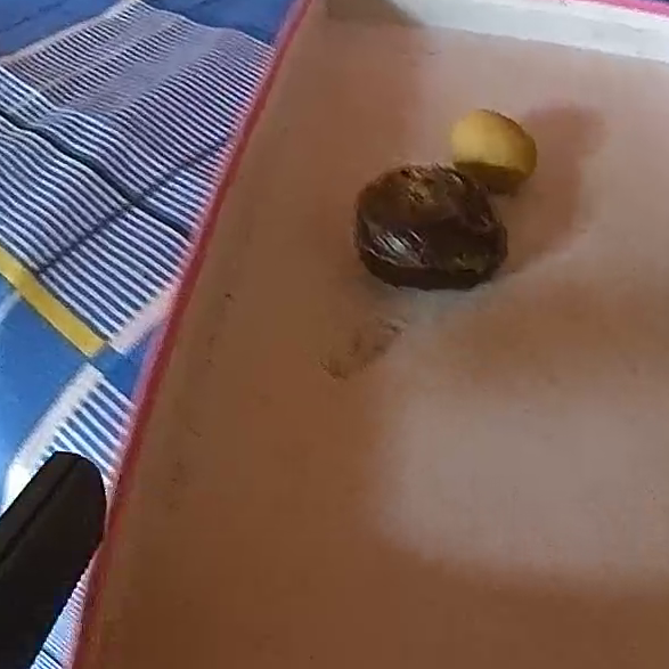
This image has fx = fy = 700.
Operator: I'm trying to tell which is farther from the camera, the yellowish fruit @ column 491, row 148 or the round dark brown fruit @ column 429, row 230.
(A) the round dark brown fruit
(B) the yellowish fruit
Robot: B
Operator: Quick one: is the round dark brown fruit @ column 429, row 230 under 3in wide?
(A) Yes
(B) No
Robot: A
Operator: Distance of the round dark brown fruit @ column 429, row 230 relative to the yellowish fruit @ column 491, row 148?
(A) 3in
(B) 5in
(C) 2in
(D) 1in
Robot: C
